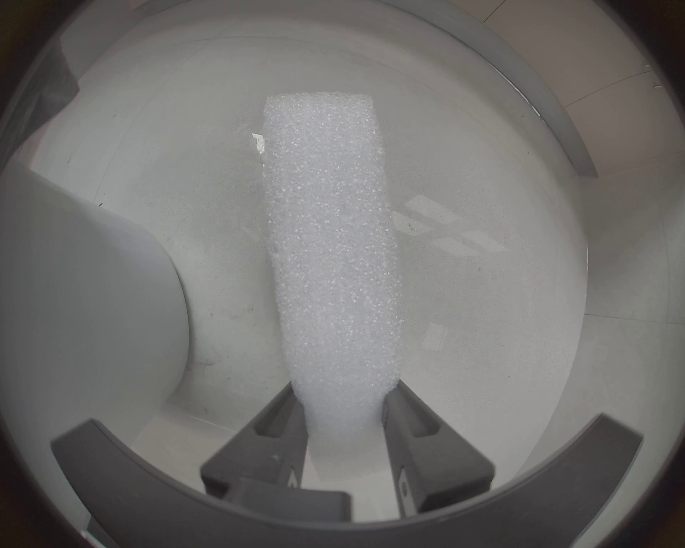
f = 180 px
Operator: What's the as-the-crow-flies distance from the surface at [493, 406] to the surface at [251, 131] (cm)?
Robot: 46.8 cm
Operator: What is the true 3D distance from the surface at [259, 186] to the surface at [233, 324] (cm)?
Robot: 10.8 cm
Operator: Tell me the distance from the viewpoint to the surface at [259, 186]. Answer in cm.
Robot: 13.1 cm
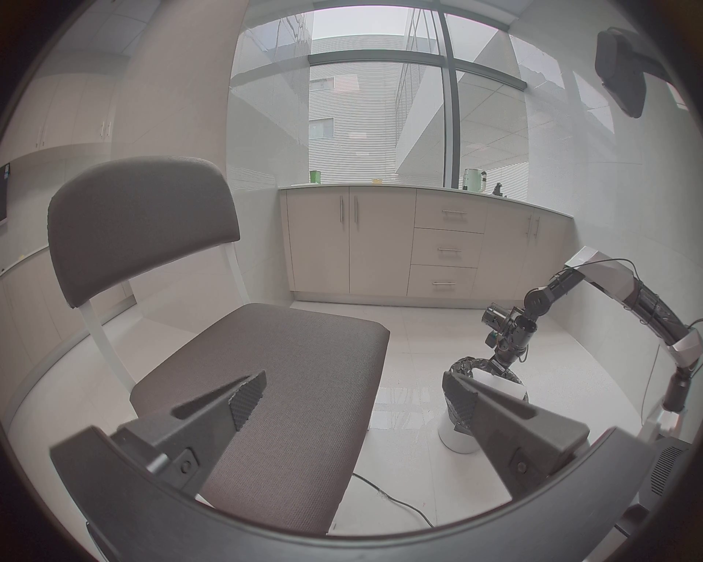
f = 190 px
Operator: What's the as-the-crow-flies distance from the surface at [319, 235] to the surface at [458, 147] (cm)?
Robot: 125.4 cm
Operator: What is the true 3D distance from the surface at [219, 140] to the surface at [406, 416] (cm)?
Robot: 121.8 cm
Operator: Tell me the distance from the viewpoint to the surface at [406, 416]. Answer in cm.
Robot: 57.6 cm
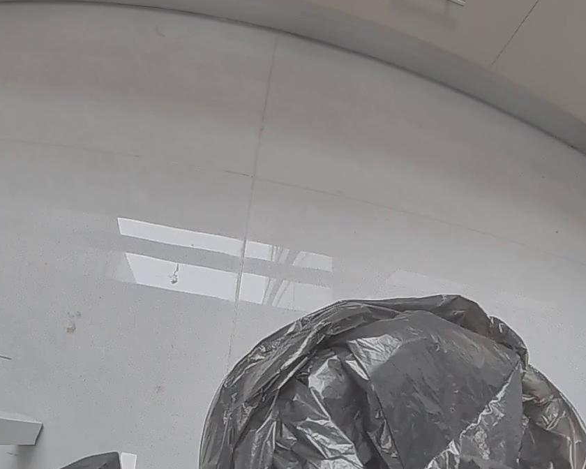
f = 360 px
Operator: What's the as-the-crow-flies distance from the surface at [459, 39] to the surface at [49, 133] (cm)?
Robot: 80.3 cm
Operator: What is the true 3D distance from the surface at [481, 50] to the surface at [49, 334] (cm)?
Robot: 93.9 cm
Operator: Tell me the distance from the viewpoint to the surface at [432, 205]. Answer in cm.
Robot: 61.3 cm
